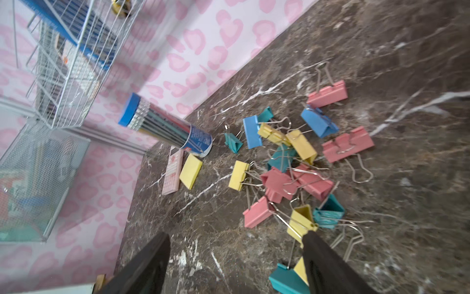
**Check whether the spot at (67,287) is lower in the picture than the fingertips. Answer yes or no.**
yes

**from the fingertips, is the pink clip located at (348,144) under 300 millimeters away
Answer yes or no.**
yes

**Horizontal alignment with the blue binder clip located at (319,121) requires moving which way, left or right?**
right

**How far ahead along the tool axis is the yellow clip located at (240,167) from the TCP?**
205 millimeters

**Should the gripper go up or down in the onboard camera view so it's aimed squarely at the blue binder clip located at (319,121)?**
up

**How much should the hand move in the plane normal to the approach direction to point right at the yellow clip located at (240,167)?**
12 millimeters to the right; 87 millimeters down

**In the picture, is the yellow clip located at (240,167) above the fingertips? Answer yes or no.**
yes

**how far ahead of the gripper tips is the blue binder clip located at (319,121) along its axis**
160 millimeters

